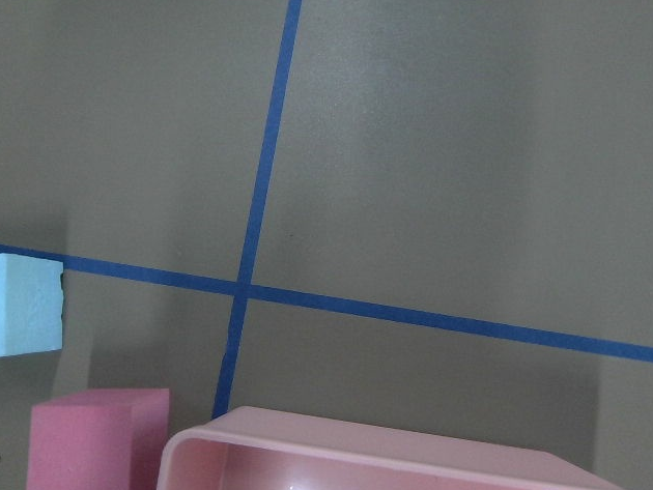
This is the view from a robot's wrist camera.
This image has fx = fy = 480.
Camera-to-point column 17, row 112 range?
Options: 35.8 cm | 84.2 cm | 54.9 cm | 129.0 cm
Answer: 35.8 cm
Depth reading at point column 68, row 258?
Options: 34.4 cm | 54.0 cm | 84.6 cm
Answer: 34.4 cm
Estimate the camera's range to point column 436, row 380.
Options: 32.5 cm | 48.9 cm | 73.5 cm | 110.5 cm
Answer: 32.5 cm
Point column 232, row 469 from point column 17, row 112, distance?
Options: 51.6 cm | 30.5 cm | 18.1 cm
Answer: 30.5 cm
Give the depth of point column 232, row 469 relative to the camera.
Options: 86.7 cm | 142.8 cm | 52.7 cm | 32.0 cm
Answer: 32.0 cm
